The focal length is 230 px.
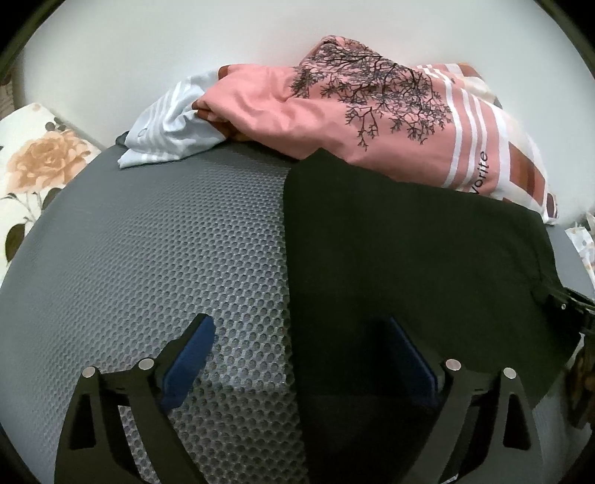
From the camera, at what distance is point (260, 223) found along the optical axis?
17.4cm

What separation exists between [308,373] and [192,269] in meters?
0.098

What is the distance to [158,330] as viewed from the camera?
0.365ft

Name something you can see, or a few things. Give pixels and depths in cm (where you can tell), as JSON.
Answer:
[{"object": "grey mesh mat", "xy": [167, 242]}, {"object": "pink bedding", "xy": [334, 101], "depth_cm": 18.8}, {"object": "pink patterned pillow", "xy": [371, 112], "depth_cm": 17.7}, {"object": "dark folded pants", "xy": [408, 261], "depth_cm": 13.2}]

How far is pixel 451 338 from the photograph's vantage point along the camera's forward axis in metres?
0.102

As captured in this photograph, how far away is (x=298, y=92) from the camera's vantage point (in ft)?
0.668

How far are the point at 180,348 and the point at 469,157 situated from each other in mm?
283

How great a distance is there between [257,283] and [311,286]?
0.036 metres

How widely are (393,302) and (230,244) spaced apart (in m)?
0.114

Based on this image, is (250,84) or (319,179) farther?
(250,84)

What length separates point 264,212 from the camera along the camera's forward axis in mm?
185

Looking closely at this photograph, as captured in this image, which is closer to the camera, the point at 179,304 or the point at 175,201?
the point at 179,304

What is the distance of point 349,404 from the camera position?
86mm

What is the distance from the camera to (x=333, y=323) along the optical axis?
0.362ft

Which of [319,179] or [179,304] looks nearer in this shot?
[179,304]

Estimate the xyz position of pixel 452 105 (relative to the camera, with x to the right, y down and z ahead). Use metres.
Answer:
(0.165, -0.156, 0.166)

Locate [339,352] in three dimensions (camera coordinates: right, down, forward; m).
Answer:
(0.020, 0.048, 0.102)

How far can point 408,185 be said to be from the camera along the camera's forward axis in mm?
172
